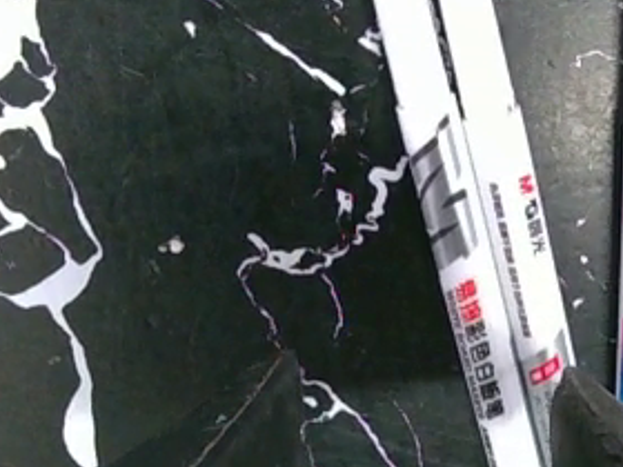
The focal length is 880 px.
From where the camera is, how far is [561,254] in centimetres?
15.8

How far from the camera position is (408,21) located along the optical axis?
0.455ft

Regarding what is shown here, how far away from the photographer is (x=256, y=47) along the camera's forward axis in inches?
5.77

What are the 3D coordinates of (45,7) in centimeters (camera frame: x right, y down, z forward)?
(-4.2, -3.6, 14.7)

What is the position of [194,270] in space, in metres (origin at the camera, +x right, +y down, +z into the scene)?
(-0.021, 0.007, 0.164)

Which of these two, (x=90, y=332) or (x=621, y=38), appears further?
(x=90, y=332)

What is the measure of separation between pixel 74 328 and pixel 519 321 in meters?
0.083

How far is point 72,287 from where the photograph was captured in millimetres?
168

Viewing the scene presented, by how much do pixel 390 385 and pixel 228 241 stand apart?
4.3cm

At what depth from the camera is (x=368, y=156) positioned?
0.501 feet

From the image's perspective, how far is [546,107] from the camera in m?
0.147

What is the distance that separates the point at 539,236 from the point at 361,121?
0.037 m

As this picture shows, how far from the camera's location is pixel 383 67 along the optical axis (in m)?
0.146

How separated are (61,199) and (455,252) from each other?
7.0 cm

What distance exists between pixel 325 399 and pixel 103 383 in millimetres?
43

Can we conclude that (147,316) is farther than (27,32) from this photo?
Yes

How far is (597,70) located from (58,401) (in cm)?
12.0

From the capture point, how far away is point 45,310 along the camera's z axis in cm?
17.0

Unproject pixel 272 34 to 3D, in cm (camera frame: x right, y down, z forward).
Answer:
(-0.6, -3.2, 14.5)

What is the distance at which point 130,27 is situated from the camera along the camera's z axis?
0.482 feet

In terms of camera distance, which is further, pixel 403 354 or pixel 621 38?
pixel 403 354
